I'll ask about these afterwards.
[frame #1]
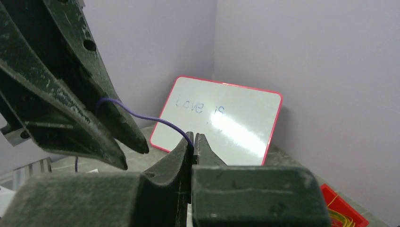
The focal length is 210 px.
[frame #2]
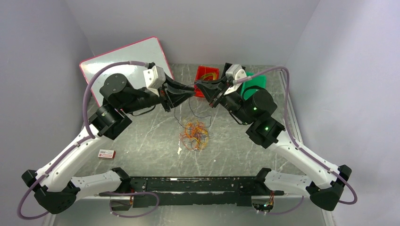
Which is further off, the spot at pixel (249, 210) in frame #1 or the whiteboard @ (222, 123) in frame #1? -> the whiteboard @ (222, 123) in frame #1
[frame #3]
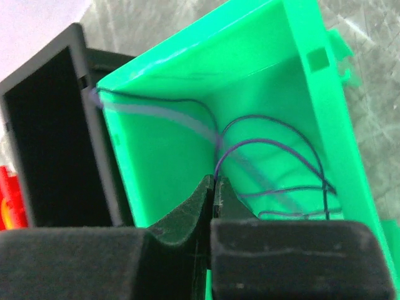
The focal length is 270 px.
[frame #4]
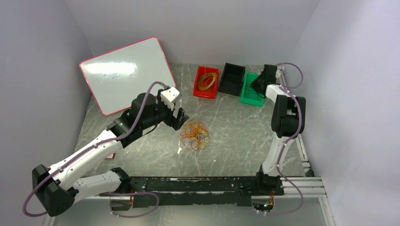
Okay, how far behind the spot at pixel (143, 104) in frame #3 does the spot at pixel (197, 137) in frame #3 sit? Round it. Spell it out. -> three centimetres
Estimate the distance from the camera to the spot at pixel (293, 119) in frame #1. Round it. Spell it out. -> seventy centimetres
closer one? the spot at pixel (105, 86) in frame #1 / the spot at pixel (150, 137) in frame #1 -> the spot at pixel (105, 86) in frame #1
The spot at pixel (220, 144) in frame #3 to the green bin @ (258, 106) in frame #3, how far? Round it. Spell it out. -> four centimetres
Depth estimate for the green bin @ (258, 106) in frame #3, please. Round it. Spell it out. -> eighteen centimetres
